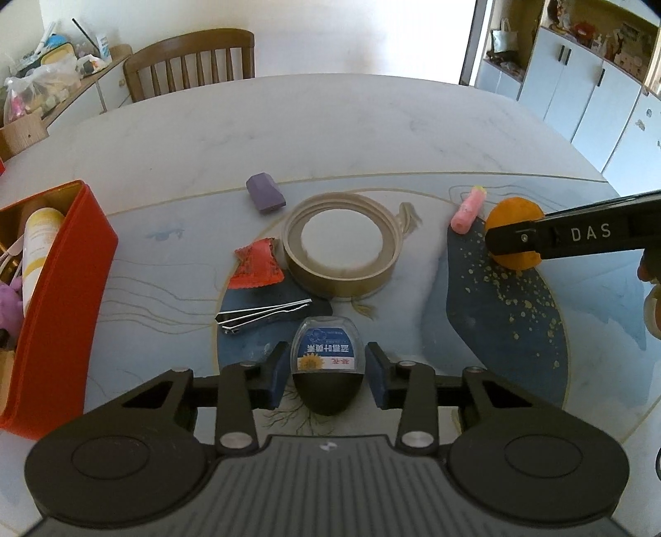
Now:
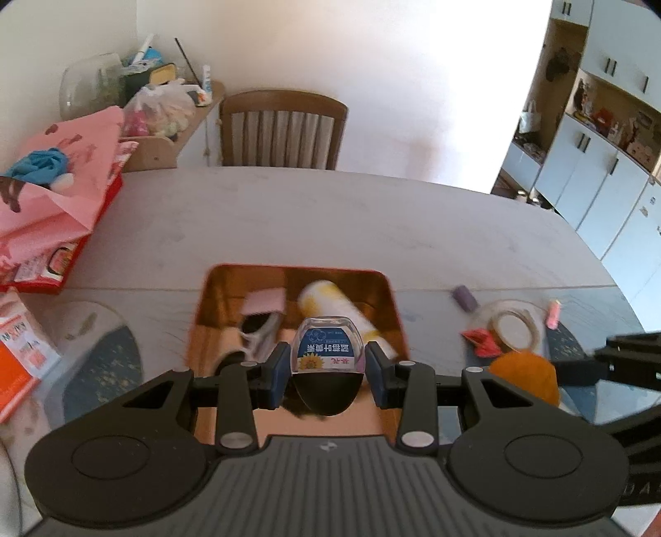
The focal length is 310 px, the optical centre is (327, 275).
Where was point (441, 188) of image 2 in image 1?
[319, 75]
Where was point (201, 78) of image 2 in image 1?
[98, 46]
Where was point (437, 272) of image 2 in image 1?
[242, 166]
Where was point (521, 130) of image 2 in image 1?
[497, 49]
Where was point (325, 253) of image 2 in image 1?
[110, 177]
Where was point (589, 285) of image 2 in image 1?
[558, 175]
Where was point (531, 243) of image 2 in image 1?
[452, 120]
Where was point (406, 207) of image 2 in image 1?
[246, 101]
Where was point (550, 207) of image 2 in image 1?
hidden
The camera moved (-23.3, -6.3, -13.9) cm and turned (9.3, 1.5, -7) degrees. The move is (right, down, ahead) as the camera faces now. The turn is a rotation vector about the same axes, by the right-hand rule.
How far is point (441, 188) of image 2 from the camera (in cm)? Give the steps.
In image 1: (319, 75)
Lens distortion: too large to triangulate
Estimated depth ≈ 60.9 cm
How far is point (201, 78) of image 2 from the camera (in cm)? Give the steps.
In image 1: (98, 46)
Lens distortion: too large to triangulate
Estimated depth ≈ 78.7 cm
